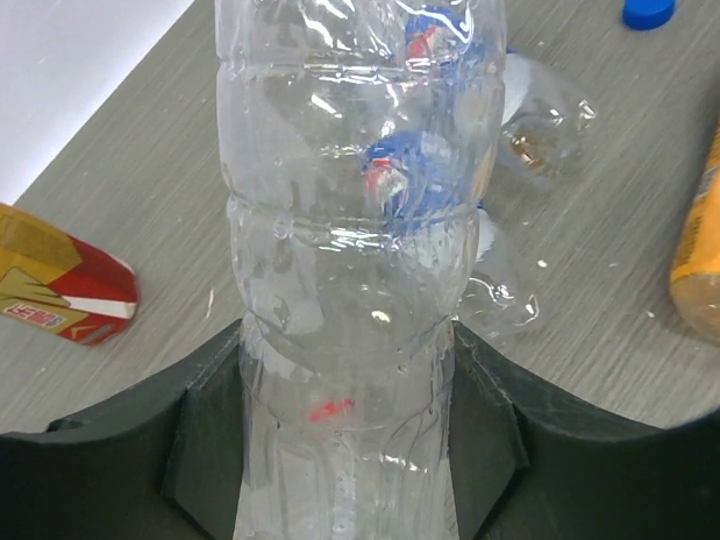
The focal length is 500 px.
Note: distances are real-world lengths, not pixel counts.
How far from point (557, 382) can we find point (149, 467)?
24.1 centimetres

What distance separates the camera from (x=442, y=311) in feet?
0.39

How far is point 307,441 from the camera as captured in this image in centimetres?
11.8

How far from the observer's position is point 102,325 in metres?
0.39

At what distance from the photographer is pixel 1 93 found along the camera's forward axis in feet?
1.70

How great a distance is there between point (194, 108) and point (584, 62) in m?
0.35

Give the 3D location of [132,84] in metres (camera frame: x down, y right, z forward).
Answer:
(-0.210, -0.258, 0.562)

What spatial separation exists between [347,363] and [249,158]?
0.05 metres

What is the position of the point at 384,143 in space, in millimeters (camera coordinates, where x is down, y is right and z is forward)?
(-26, 5, 102)

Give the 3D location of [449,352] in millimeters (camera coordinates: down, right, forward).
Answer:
(20, 22, 122)

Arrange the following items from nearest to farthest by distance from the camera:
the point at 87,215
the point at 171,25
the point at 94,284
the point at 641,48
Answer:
the point at 641,48 < the point at 94,284 < the point at 87,215 < the point at 171,25

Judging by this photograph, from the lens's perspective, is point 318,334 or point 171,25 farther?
point 171,25

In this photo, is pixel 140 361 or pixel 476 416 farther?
pixel 140 361

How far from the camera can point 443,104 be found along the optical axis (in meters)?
0.10

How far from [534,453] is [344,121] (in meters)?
0.07

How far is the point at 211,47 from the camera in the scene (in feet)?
1.73

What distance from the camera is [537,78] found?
28.7cm

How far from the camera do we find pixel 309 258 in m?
0.11

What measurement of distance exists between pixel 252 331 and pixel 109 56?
58.6 centimetres

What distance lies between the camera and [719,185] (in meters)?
0.23

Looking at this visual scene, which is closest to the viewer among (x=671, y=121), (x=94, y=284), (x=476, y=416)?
(x=476, y=416)

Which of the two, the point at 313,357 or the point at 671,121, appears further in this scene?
the point at 671,121

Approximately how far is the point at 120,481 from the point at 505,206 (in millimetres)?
294
